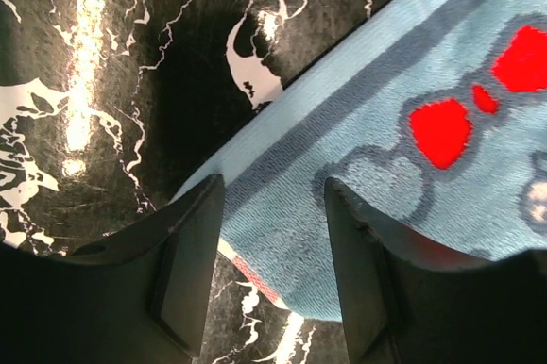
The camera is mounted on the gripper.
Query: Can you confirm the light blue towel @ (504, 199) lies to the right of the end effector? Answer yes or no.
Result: yes
